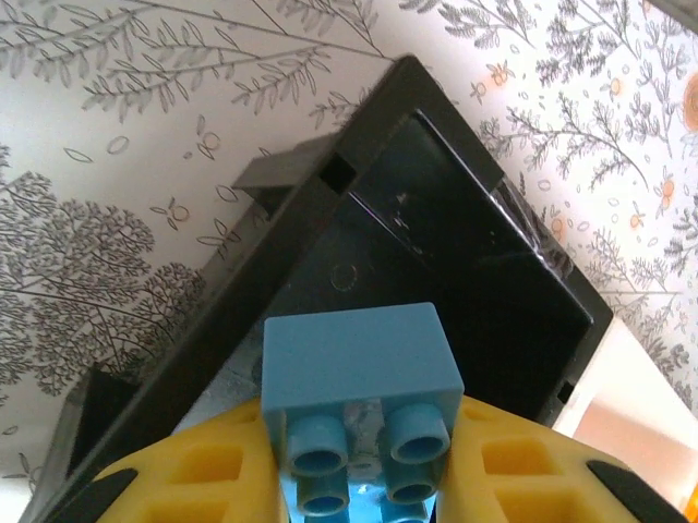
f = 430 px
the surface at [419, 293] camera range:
8 in
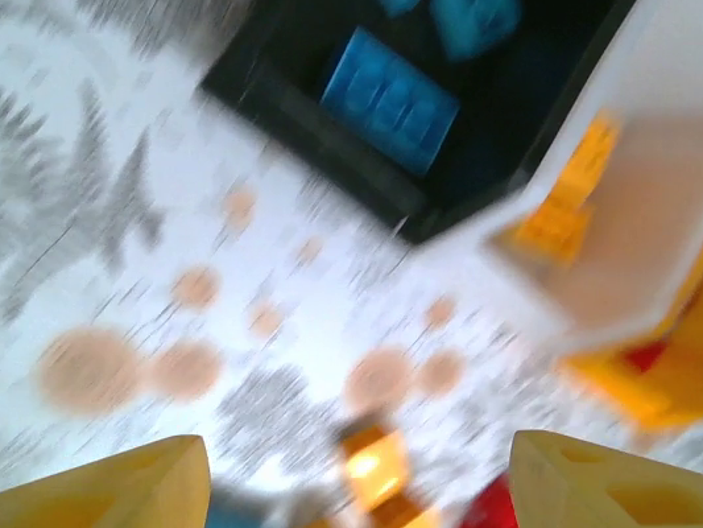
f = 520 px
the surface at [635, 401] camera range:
13 in
